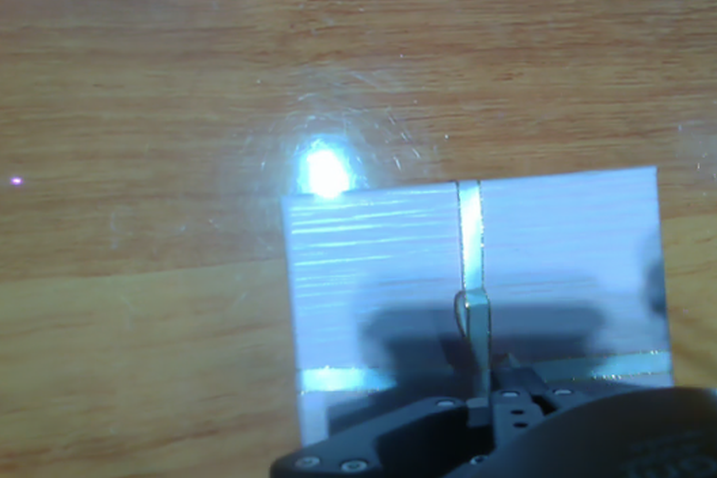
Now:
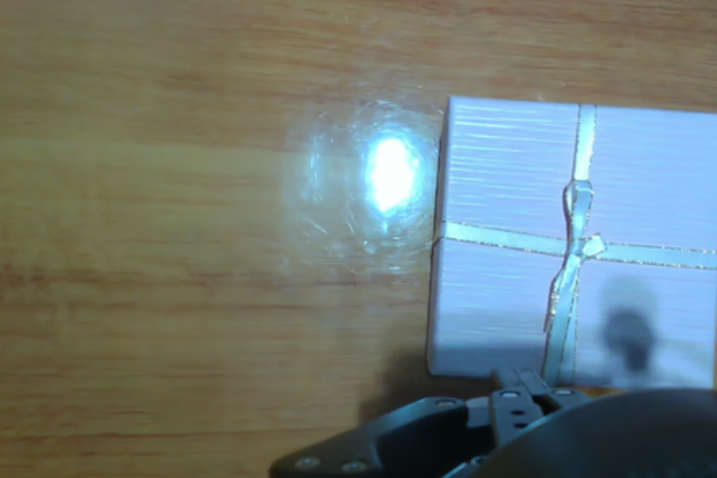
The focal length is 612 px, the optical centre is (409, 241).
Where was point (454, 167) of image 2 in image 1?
[301, 293]
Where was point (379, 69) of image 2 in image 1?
[205, 150]
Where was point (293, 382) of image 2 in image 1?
out of view
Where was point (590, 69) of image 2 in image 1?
[476, 112]
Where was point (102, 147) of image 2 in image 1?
out of view
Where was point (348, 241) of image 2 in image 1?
[198, 380]
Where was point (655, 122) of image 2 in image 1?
[560, 191]
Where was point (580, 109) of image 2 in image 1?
[458, 189]
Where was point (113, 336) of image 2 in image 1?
out of view
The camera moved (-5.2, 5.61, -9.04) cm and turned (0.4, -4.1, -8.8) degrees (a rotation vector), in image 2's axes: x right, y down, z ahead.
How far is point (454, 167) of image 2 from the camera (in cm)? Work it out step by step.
In image 1: (301, 293)
Lens distortion: small
Without the rotation = (301, 293) rotated by (-0.4, 4.1, 8.8) degrees = (339, 283)
Parallax in y = 283 - 167 = 116 px
Pixels from centre = 283 - 241 = 42 px
Depth = (focal length * move down - pixels from centre * move ahead) / parallax = (612 * 5.61 - 42 * (-9.04)) / 116 = (3433.32 - (-379.68)) / 116 = 3813 / 116 = 32.9 cm
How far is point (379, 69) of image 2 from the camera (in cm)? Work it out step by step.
In image 1: (205, 150)
Lens distortion: small
Without the rotation = (205, 150) rotated by (-0.4, 4.1, 8.8) degrees = (268, 130)
Parallax in x = 268 - 379 = -111 px
Pixels from centre = 268 - 409 = -141 px
Depth = (focal length * move right - pixels from centre * move ahead) / parallax = (612 * (-5.2) - (-141) * (-9.04)) / (-111) = (-3182.4 - 1274.64) / (-111) = -4457.04 / (-111) = 40.2 cm
